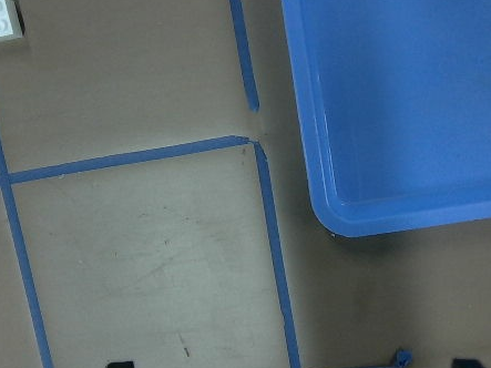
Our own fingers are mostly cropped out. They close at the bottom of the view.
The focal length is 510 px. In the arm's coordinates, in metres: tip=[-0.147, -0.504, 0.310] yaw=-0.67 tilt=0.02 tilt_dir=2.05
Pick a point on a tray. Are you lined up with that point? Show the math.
Tray: pixel (448, 40)
Spot straight below the gripper: (279, 208)
Error right in the image ≈ 0.150 m
Error up in the image ≈ 0.148 m
Image right, in the arm's axes = (cos(yaw), sin(yaw)) = (cos(-0.67), sin(-0.67)) = (0.784, -0.621)
Image up, in the arm's axes = (-sin(yaw), cos(yaw)) = (0.621, 0.784)
Move = error right × image right + error up × image up = 0.150 × (0.784, -0.621) + 0.148 × (0.621, 0.784) = (0.210, 0.023) m
Goal = tip + move = (-0.147, -0.504) + (0.210, 0.023) = (0.063, -0.481) m
Length of the move = √(0.210² + 0.023²) = 0.211 m
Lined up (within 0.02 m)? 0.211 ≥ 0.02, so no
